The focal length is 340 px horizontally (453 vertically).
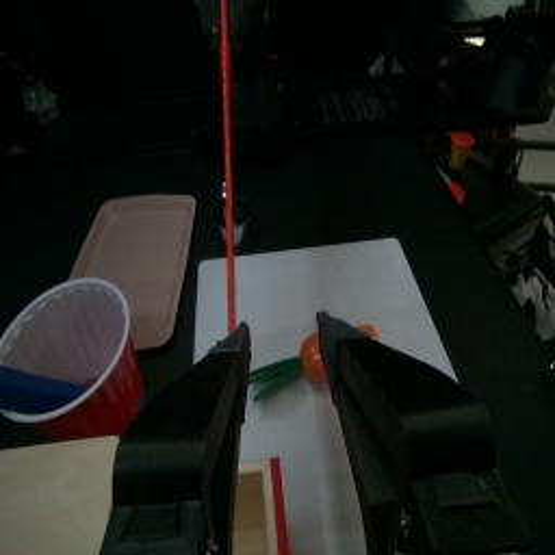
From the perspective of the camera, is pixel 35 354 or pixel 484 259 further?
pixel 484 259

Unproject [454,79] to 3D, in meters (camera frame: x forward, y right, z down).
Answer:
(0.626, 0.328, -0.283)

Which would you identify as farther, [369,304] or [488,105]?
[488,105]

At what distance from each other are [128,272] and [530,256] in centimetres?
81.0

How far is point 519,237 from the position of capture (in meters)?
0.70

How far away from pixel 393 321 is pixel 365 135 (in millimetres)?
314

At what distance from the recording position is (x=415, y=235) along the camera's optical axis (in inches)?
17.92

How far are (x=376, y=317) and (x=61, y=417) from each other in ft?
0.98

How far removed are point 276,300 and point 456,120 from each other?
43.1 centimetres

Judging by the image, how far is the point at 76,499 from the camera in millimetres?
192

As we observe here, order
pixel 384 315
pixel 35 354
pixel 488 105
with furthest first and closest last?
pixel 488 105, pixel 384 315, pixel 35 354

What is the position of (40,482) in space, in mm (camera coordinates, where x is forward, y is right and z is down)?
(197, -139, 88)

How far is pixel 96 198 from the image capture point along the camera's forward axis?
0.51 m

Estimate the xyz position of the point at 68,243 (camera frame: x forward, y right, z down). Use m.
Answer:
(0.453, -0.281, -0.038)

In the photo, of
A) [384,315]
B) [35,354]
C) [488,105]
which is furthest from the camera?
[488,105]

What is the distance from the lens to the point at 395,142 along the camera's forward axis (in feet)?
1.91

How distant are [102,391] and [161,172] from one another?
36.6 centimetres

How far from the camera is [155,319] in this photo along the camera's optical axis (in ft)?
1.25

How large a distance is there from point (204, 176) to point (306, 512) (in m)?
0.40

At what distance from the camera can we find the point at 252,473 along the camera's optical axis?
209 mm

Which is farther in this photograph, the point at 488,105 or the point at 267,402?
the point at 488,105

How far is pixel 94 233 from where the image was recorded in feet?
1.48

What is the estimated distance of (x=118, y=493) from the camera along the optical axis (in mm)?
69
